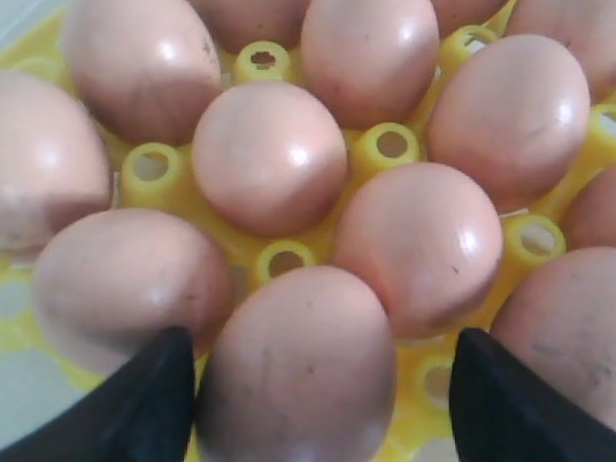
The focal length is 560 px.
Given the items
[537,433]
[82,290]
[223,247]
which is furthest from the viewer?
[223,247]

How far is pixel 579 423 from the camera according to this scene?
0.268ft

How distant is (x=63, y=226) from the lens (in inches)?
5.83

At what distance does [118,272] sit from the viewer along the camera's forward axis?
0.409 ft

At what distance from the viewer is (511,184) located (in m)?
0.154

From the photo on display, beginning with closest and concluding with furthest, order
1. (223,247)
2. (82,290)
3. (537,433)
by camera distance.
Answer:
(537,433)
(82,290)
(223,247)

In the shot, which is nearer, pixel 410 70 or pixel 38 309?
pixel 38 309

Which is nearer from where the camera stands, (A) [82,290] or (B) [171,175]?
(A) [82,290]

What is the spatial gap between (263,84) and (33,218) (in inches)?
2.58

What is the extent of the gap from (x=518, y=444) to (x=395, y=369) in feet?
0.116

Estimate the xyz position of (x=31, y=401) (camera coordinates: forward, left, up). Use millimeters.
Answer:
(176, 83, -51)

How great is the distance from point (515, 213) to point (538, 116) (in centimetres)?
3.4

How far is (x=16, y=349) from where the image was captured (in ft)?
0.489

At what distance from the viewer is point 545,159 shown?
148mm

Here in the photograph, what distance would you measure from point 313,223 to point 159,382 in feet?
0.231

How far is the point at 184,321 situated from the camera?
13.1 centimetres

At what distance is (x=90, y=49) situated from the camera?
15.3 cm

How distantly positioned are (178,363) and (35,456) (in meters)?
0.034

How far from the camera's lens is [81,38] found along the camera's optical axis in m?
0.153

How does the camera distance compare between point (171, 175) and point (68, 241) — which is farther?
point (171, 175)

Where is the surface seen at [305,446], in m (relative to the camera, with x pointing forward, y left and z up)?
(0.103, 0.000, -0.038)

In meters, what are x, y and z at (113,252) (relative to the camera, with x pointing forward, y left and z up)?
(0.126, 0.043, -0.005)
